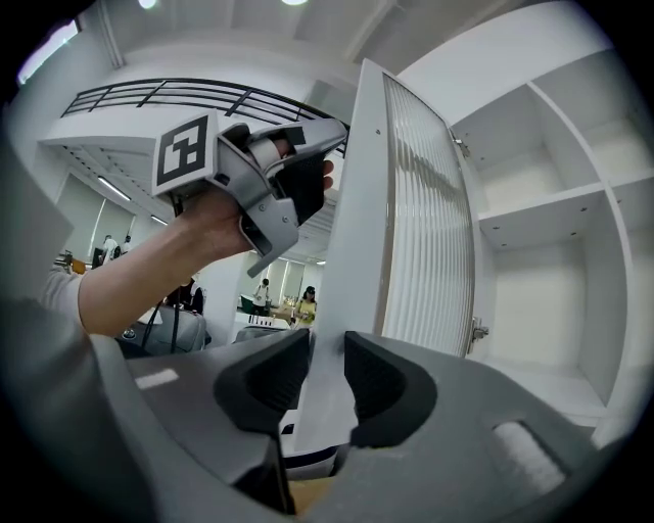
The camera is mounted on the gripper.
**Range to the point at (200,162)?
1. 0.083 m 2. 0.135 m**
1.

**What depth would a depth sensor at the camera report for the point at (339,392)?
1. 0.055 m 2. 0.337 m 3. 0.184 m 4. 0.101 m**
4.

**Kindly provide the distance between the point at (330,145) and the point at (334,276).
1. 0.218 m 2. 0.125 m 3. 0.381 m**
2.

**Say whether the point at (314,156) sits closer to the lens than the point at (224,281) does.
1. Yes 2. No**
1.

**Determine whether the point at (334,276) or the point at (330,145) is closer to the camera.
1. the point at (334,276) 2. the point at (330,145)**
1.

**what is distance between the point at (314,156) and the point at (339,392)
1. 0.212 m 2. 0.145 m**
1.

